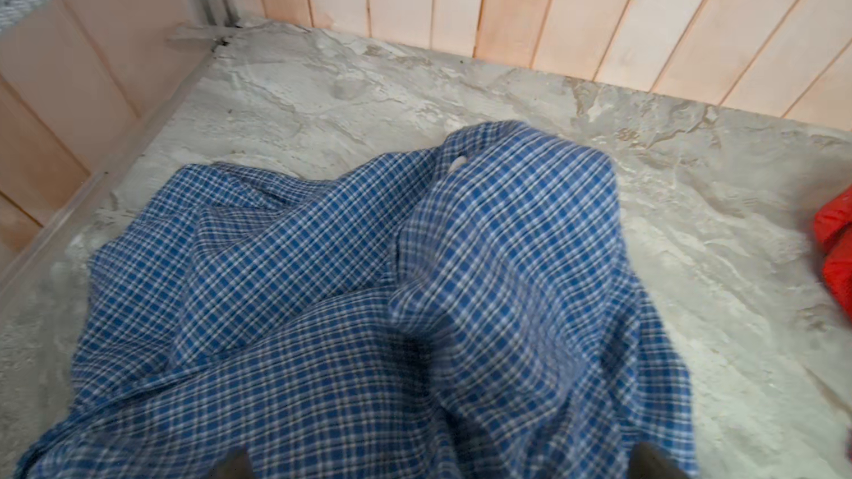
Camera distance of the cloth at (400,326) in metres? 0.152 m
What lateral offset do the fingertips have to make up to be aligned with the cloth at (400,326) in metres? left 0.015 m
